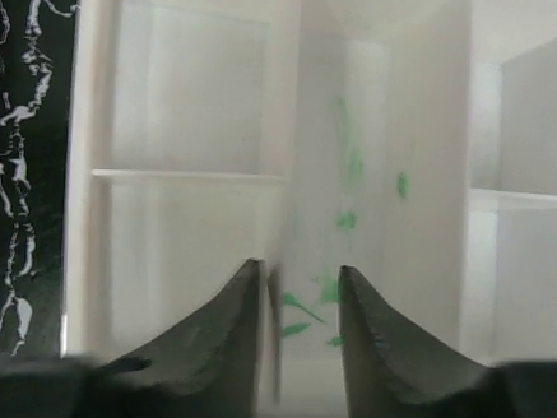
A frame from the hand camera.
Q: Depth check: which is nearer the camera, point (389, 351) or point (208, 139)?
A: Point (389, 351).
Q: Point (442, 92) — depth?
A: 0.154 m.
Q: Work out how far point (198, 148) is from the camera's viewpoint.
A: 0.160 m.
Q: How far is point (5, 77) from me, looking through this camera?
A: 0.356 m.
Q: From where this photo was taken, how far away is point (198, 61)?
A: 0.161 m.
